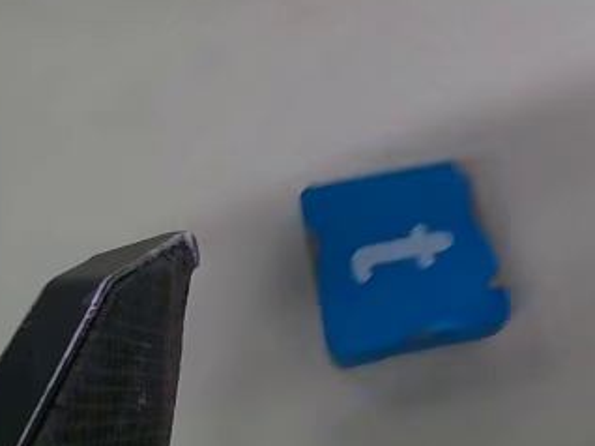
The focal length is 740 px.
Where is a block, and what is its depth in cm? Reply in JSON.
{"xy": [403, 265], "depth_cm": 12.2}
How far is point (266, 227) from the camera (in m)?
0.129
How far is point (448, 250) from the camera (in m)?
0.124
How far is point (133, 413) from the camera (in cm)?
7.7
